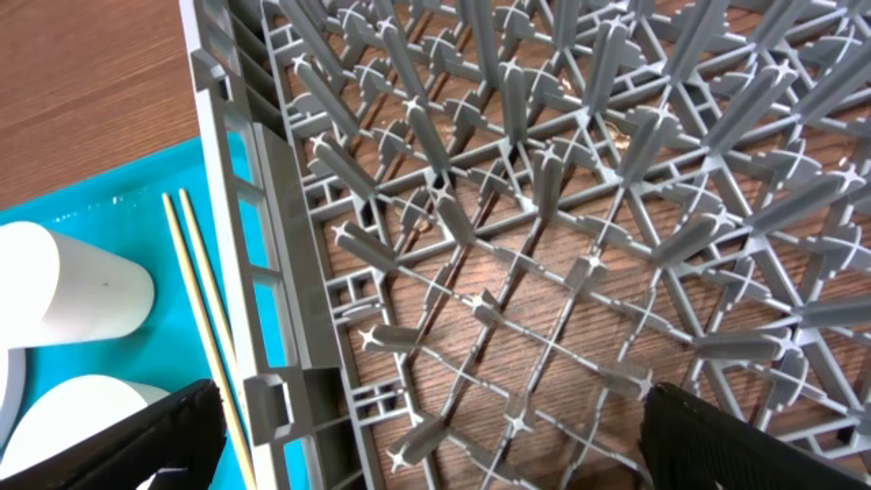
How far must you still advance to be level with the cup at (x=76, y=293)? Tell me briefly. -> Along the tool axis, the cup at (x=76, y=293) sits beyond the tool tip by 6.2 inches.
Is the cup at (x=76, y=293) to your left, gripper-wise? (Y/N) -> Y
